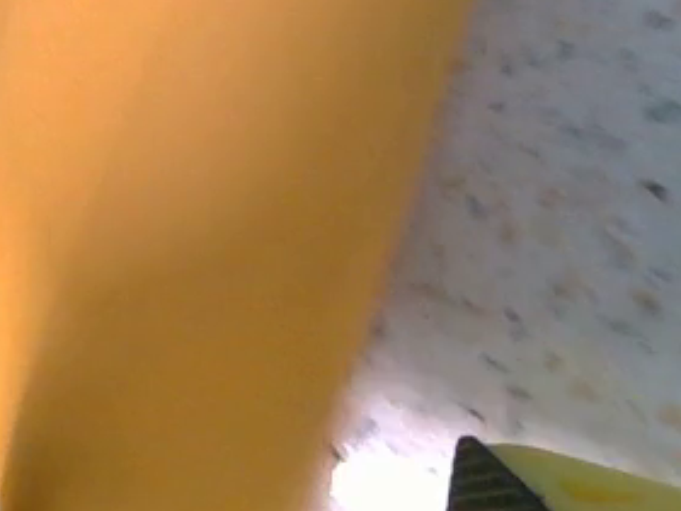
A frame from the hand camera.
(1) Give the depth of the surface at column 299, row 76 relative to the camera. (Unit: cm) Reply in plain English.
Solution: The camera sees the surface at column 299, row 76 at a depth of 10.3 cm.
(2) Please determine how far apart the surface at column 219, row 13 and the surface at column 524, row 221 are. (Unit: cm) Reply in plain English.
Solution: The distance from the surface at column 219, row 13 to the surface at column 524, row 221 is 4.0 cm.
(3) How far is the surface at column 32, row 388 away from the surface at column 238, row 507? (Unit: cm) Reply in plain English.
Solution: A string stretched from the surface at column 32, row 388 to the surface at column 238, row 507 would measure 3.0 cm.
